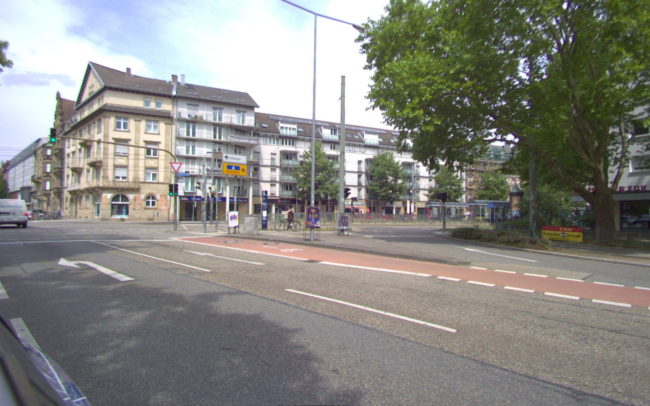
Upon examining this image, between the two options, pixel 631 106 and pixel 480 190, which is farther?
pixel 480 190

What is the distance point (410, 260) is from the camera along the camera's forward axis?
10.6 meters

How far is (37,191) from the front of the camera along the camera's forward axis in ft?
260

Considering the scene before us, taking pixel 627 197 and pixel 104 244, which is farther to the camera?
pixel 627 197

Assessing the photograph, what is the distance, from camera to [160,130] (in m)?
50.8

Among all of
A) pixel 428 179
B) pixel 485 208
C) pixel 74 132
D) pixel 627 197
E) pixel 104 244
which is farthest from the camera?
pixel 428 179

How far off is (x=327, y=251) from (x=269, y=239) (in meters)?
4.33

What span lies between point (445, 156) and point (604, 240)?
513 inches

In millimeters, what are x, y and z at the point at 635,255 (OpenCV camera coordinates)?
(12063, 1983, 12923)

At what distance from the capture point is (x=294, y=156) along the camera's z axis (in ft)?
209

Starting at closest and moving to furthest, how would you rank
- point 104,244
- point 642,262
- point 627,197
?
point 642,262, point 104,244, point 627,197

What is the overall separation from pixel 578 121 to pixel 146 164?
50718 mm

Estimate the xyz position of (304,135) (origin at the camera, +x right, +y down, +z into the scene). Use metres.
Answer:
(-3.05, -12.55, 65.19)

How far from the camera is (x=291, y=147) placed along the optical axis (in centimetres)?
6391

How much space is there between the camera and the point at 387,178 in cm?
6331

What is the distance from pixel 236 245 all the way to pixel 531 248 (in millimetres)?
13139

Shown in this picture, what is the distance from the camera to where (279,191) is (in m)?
62.2

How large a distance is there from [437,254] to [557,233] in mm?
13728

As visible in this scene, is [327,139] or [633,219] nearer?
[633,219]

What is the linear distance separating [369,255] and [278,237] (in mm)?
6398

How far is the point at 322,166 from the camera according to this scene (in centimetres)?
5637

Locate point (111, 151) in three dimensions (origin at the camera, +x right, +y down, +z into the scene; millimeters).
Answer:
(-29675, -6975, 48116)

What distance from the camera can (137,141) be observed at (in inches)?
1944
